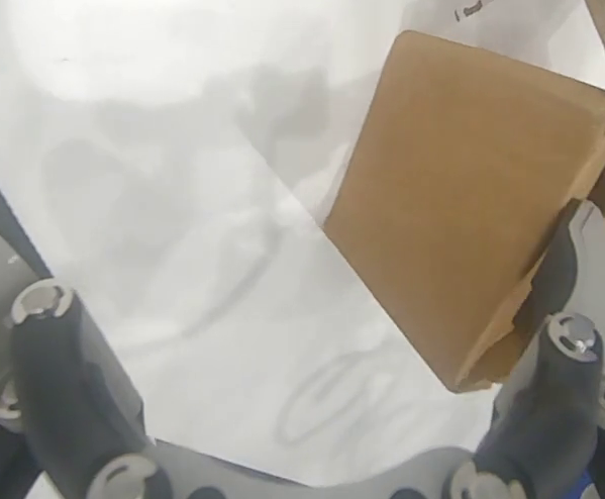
Quick one: depth of point (164, 91)? Reply in plain English.
The depth of point (164, 91) is 13.7 centimetres.

I'd like to know the distance between point (156, 363) and point (17, 255). Reply in plain English.
The real-world distance between point (156, 363) and point (17, 255) is approximately 11.3 centimetres.

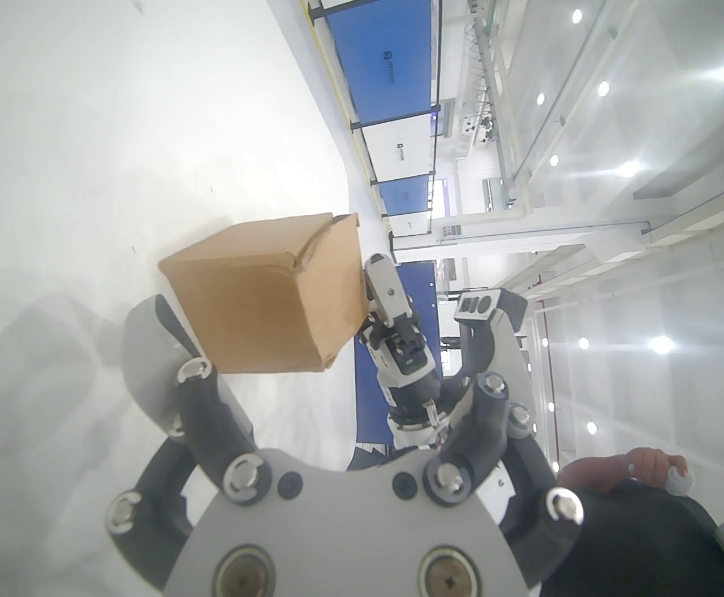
Quick one: depth of point (514, 103)? Reply in plain English.
The depth of point (514, 103) is 519.2 centimetres.

I'd like to know the distance between point (560, 168) and point (157, 98). Reply in plain English.
The real-world distance between point (560, 168) and point (157, 98) is approximately 703.0 centimetres.

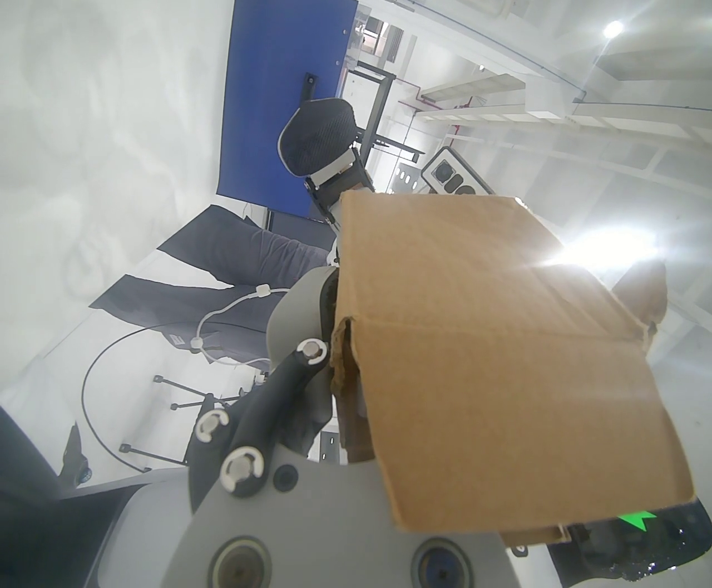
Quick one: depth of point (185, 372)? Reply in plain English.
The depth of point (185, 372) is 231.3 centimetres.

I'd like to know the distance between point (433, 19) and point (92, 105). Reply in plain English.
The real-world distance between point (433, 19) and point (92, 105) is approximately 610.2 centimetres.

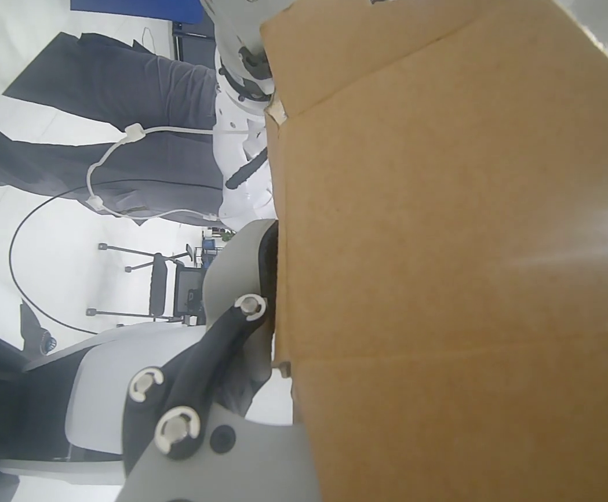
Quick one: depth of point (204, 191)? Reply in plain English.
The depth of point (204, 191) is 68.5 centimetres.

I'd like to know the distance between point (21, 262) and point (20, 444). Reply in plain English.
The real-world distance between point (21, 262) and point (20, 444) is approximately 101.4 centimetres.

